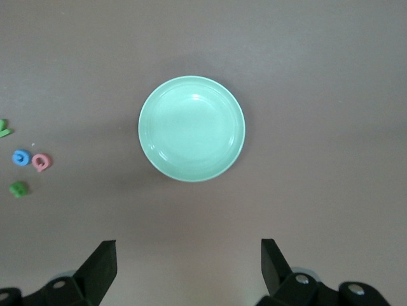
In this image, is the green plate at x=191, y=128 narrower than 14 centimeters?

no

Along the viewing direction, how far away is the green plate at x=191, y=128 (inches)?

I'd estimate 18.8 inches.

